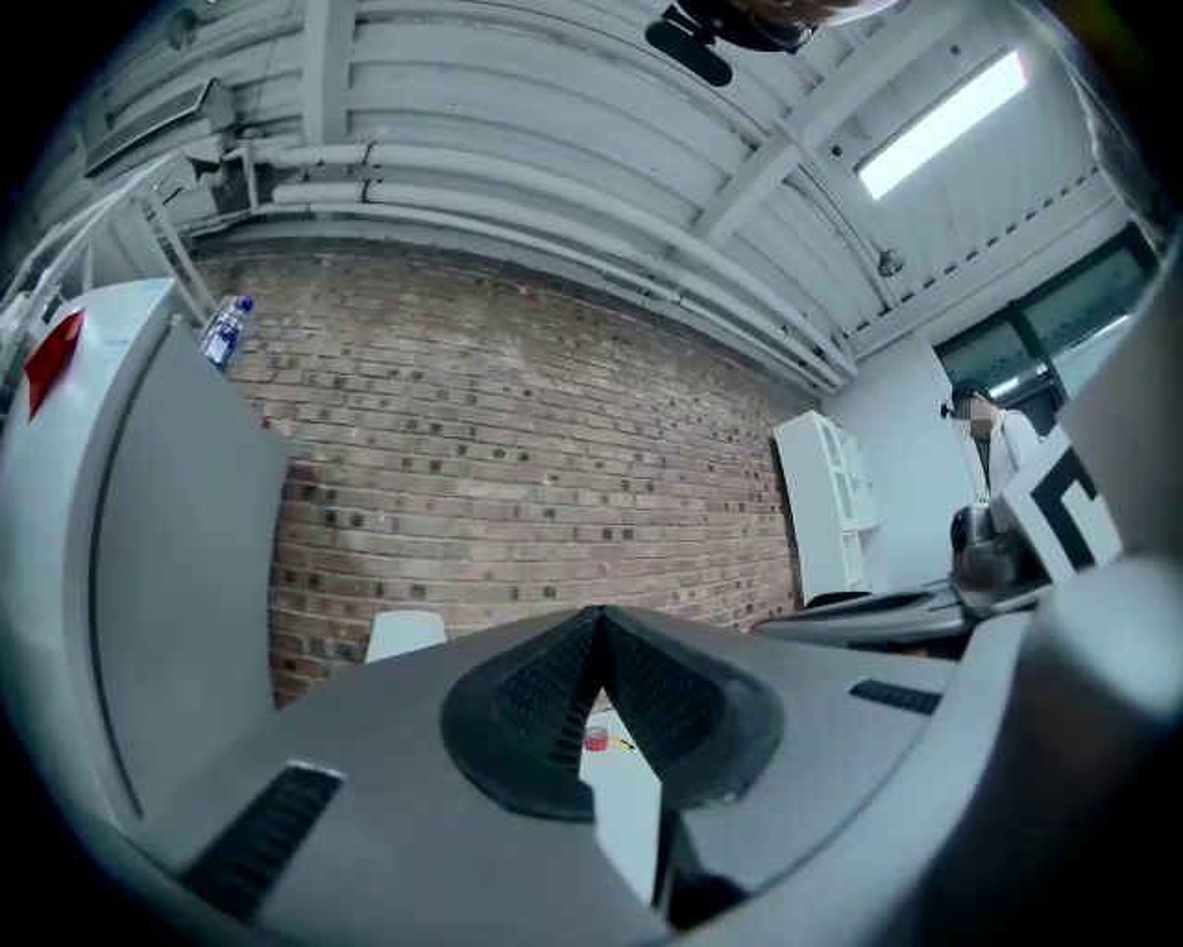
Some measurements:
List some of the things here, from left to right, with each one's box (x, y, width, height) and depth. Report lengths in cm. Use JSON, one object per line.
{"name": "white chair", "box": [366, 610, 79, 52], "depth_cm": 44.4}
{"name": "white shelf unit", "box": [774, 412, 104, 189], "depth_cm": 115.3}

